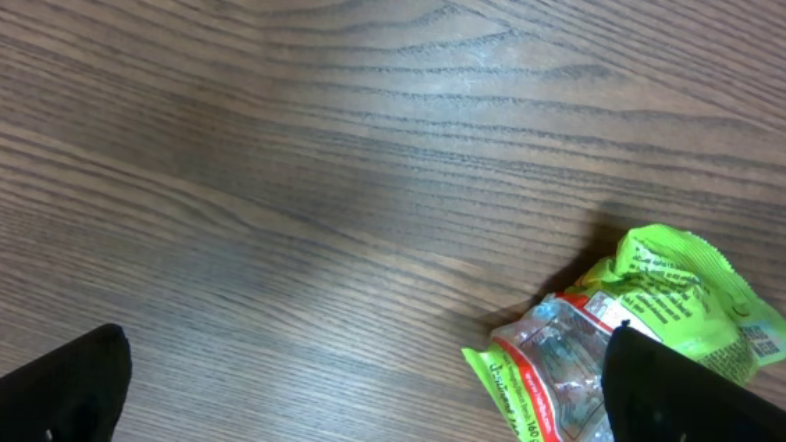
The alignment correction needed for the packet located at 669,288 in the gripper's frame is 14.7 centimeters right and 6.2 centimeters down.
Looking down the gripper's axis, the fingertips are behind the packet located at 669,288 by 10.0 centimeters.
